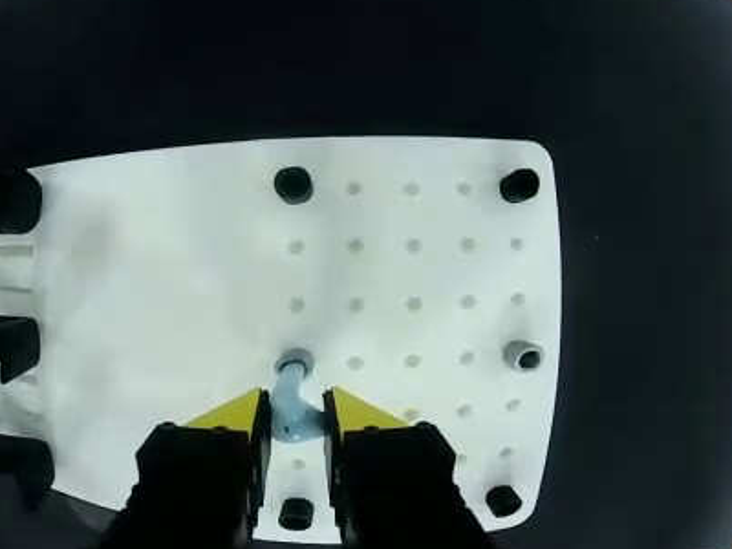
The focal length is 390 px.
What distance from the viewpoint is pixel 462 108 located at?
139 mm

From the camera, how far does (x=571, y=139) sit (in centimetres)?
14.2

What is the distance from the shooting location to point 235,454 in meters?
0.07

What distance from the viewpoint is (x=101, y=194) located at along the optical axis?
0.12m

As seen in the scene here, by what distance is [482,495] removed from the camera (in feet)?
0.43

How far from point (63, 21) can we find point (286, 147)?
0.17 meters

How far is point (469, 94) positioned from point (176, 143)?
11.8cm

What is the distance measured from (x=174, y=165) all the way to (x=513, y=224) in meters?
0.13

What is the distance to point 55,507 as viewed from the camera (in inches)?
4.91

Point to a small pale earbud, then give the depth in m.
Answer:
(295, 374), 0.116 m

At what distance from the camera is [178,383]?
0.413ft

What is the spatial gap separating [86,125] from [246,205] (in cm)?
9.1

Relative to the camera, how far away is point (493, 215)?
0.440ft

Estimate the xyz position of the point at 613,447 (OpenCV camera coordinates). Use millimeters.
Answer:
(120, 82, 142)

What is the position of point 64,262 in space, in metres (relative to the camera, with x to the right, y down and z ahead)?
(-0.121, -0.003, 0.123)
